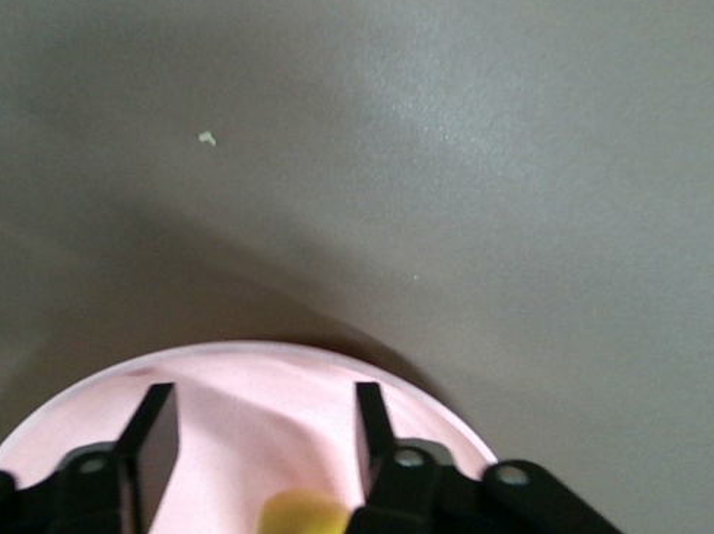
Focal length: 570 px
From the end effector fingertips to the plate at (416, 410) it is 4.9cm.
The banana at (300, 527) sits 3.0cm from the gripper's fingertips.
